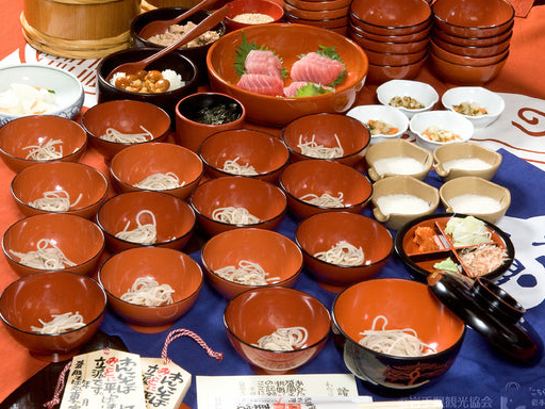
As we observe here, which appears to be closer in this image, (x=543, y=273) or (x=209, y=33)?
(x=543, y=273)

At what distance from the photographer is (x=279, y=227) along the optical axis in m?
1.98

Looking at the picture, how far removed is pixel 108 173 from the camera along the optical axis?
213 cm

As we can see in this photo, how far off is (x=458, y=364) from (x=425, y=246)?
0.37 m

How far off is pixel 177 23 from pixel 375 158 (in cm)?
103

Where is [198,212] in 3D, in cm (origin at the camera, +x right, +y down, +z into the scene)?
(-20, 2, 183)

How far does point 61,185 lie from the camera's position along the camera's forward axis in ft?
6.48

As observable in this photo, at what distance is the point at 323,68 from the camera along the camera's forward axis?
2438 mm

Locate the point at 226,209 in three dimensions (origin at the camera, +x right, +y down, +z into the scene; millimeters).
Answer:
(-133, 14, 1945)

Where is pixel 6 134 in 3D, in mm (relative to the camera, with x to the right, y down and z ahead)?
(-821, -215, 2088)

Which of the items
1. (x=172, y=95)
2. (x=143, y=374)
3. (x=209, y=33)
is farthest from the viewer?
(x=209, y=33)

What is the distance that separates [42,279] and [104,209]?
1.05 feet

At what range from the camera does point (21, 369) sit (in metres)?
1.48

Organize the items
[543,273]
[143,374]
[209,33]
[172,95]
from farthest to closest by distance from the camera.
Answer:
1. [209,33]
2. [172,95]
3. [543,273]
4. [143,374]

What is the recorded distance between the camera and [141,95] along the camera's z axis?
7.26 ft

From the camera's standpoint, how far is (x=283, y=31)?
2.66 meters

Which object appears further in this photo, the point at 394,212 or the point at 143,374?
the point at 394,212

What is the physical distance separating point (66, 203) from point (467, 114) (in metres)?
1.42

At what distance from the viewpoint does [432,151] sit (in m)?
2.30

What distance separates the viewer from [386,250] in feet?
5.92

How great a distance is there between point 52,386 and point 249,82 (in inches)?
50.1

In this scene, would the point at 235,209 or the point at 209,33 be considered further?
the point at 209,33

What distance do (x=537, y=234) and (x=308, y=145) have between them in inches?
30.0
